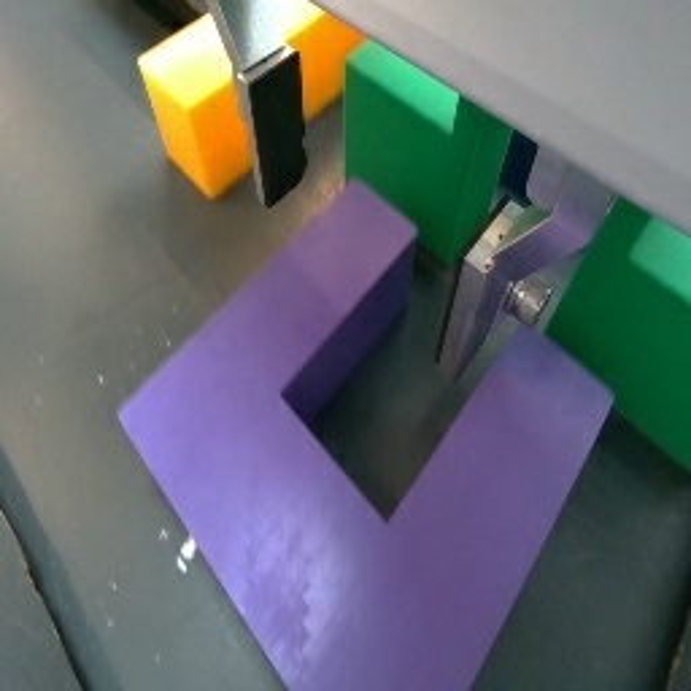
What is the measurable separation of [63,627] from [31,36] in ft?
0.875

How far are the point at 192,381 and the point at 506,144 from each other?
12.8cm

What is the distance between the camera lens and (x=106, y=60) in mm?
244

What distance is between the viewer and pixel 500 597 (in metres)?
0.097

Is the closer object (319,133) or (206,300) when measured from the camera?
(206,300)

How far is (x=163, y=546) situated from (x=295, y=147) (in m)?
0.113

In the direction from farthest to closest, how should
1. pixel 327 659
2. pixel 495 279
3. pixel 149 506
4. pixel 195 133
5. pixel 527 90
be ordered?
1. pixel 195 133
2. pixel 149 506
3. pixel 495 279
4. pixel 327 659
5. pixel 527 90

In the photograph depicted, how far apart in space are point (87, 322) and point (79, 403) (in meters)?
0.028

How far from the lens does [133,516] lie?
0.136m

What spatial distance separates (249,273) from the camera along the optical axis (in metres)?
0.177

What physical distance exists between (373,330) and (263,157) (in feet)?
0.201

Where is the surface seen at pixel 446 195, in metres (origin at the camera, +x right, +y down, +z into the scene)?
(0.041, -0.042, 0.157)

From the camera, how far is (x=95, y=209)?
0.637ft

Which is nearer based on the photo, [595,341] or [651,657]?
[651,657]

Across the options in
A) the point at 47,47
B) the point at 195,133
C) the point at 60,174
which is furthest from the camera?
the point at 47,47

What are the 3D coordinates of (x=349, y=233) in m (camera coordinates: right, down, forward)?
(0.004, -0.029, 0.144)

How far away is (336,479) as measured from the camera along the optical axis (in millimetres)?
109

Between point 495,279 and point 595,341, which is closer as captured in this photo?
point 495,279

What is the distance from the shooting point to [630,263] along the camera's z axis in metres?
0.120

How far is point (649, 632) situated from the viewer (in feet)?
0.394

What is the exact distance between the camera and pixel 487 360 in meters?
0.158

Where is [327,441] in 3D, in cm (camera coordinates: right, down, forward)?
(-0.3, 2.5, 14.6)

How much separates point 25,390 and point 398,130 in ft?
0.516
